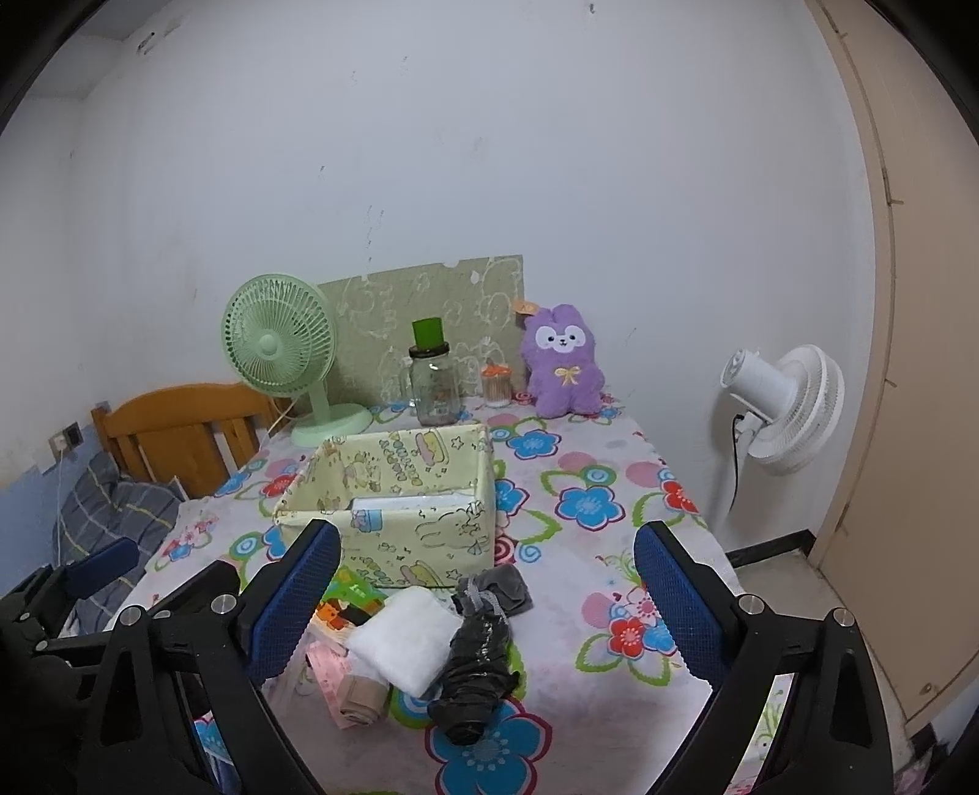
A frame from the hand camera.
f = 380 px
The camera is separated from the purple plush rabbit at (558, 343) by 25.7 inches.
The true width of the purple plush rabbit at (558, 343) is 4.7 inches.
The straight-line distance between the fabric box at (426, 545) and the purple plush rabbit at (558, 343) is 18.2 inches.
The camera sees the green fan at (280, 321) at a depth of 20.2 inches.
